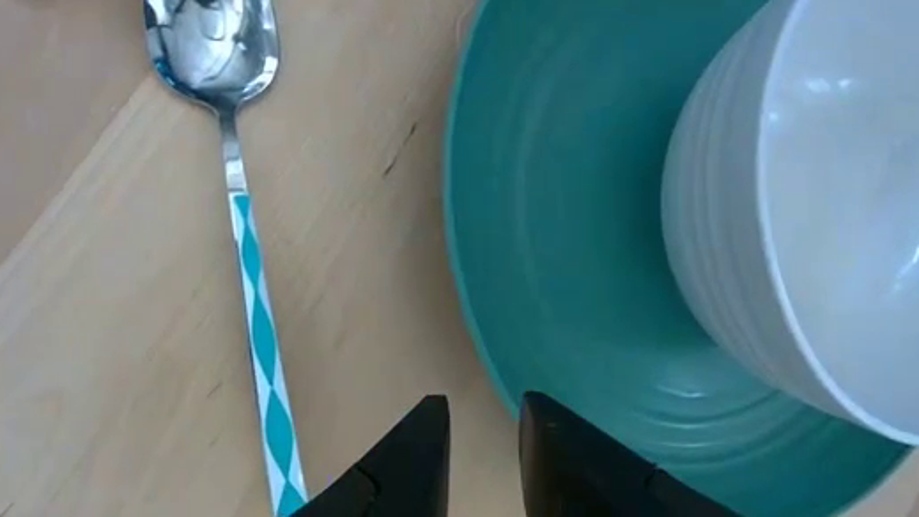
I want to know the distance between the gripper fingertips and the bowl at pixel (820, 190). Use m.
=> Around 0.192 m, I'd say.
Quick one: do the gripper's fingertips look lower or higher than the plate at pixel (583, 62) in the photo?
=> The gripper's fingertips are lower in the photo.
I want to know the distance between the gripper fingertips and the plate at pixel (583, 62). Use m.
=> Around 0.148 m, I'd say.
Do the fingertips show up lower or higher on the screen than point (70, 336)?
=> The fingertips are lower in the photo.
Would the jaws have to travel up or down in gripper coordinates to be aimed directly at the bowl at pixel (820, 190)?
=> It's up.
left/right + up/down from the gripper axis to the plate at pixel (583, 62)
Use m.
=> Shift 0.047 m right and 0.071 m up.
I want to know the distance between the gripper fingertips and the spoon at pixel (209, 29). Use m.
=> Around 0.135 m, I'd say.
